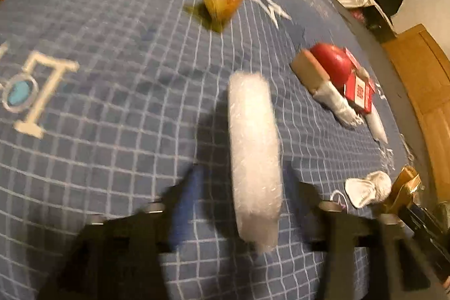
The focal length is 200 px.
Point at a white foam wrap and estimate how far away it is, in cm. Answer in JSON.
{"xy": [254, 149], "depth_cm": 10.0}
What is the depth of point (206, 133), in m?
0.140
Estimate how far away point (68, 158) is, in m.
0.078
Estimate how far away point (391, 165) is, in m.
0.366
